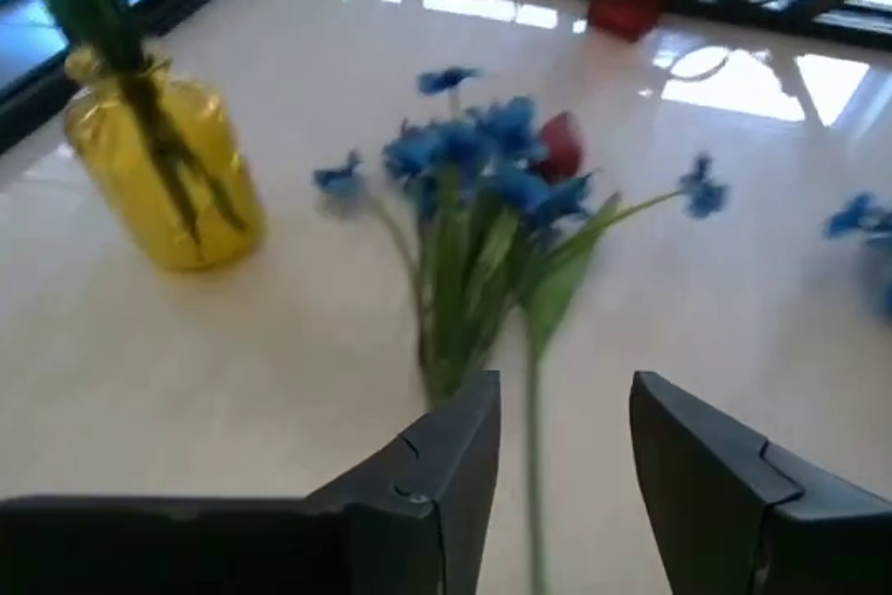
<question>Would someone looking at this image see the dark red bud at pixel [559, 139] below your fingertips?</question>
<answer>No</answer>
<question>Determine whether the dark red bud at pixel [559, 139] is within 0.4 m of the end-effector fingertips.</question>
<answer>Yes</answer>
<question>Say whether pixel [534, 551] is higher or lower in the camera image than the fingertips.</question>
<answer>Lower</answer>
